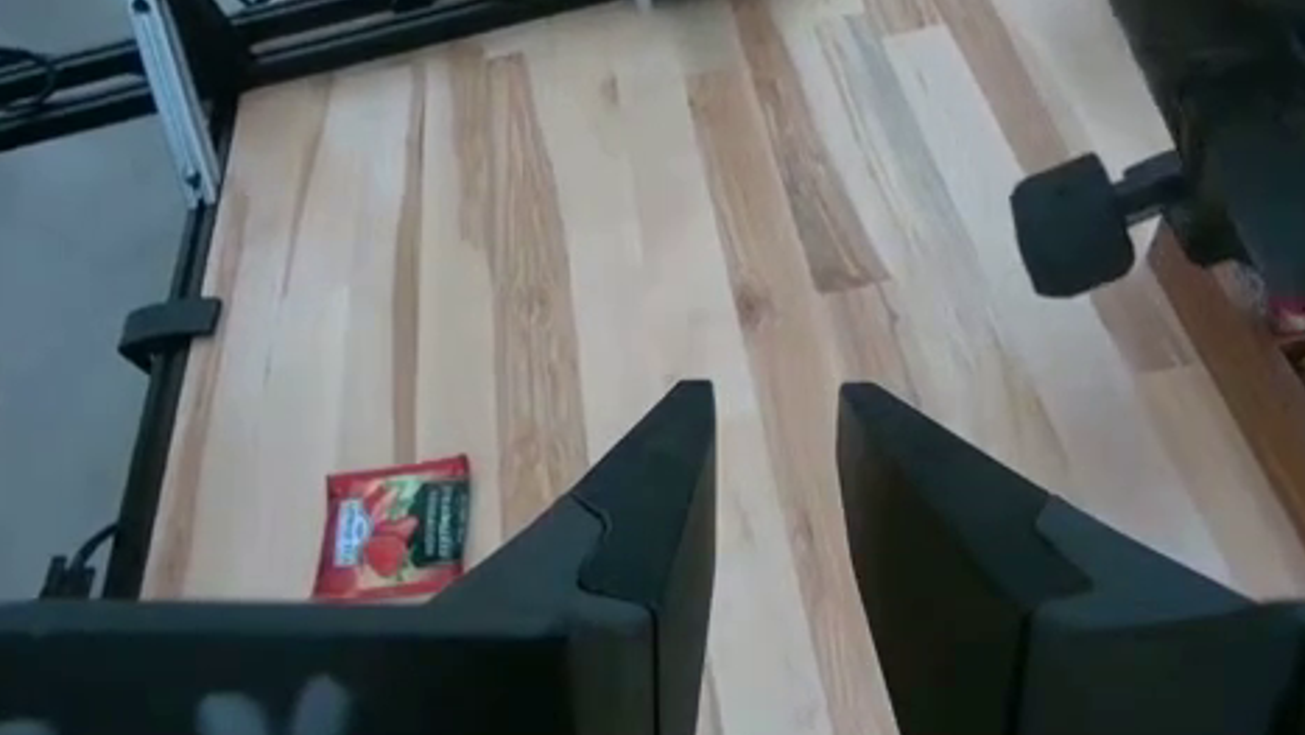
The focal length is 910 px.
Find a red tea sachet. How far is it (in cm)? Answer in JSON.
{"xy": [398, 507], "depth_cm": 44.2}
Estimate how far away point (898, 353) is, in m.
0.456
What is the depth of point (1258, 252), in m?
0.280
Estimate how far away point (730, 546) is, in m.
0.411
